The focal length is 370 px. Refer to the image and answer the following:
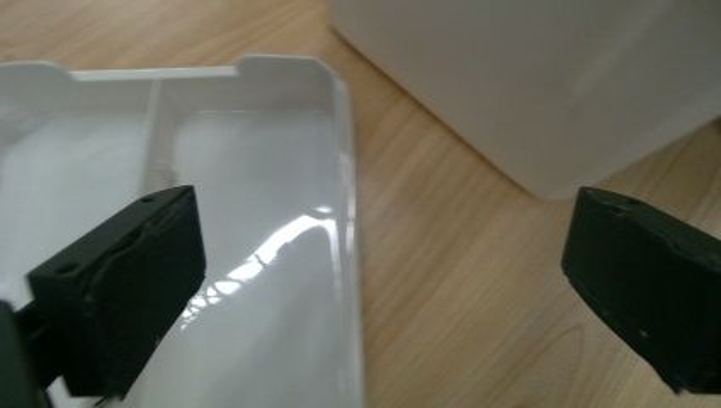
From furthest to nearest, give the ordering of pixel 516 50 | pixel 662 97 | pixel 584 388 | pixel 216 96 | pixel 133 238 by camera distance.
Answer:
pixel 216 96
pixel 584 388
pixel 516 50
pixel 662 97
pixel 133 238

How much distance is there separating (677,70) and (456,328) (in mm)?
114

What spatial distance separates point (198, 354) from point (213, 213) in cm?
6.1

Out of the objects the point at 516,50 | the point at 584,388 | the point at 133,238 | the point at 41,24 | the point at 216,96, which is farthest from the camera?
the point at 41,24

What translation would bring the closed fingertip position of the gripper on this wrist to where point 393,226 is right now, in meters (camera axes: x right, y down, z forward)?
(0.005, 0.008, 0.057)

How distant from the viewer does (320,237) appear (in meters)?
0.167

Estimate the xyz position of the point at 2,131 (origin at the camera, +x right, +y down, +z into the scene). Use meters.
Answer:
(-0.175, -0.036, 0.179)

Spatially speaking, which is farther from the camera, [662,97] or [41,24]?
[41,24]

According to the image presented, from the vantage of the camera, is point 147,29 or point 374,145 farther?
point 147,29

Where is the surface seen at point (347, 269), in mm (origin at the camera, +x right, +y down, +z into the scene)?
(-6, 29, 163)

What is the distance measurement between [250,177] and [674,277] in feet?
0.516

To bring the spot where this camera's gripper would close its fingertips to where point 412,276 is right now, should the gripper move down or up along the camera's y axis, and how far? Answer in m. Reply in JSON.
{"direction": "down", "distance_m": 0.030}

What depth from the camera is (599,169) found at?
0.426ft

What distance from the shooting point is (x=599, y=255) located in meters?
0.076

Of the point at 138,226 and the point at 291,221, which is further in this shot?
the point at 291,221

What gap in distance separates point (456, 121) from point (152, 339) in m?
0.146

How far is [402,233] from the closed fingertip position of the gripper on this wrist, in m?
0.058

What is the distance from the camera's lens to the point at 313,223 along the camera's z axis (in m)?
0.169

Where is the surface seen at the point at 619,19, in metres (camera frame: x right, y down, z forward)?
(0.063, -0.045, 0.090)

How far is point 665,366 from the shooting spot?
64 millimetres

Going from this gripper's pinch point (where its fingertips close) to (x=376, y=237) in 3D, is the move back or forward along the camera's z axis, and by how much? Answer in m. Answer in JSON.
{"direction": "forward", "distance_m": 0.056}

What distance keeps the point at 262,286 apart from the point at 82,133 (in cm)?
12.1

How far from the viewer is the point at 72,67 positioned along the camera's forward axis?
0.195 metres

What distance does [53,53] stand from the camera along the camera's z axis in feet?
0.646

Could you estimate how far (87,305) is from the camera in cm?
5.5

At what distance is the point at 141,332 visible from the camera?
0.213ft

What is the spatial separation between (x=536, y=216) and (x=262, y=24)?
17.6 centimetres
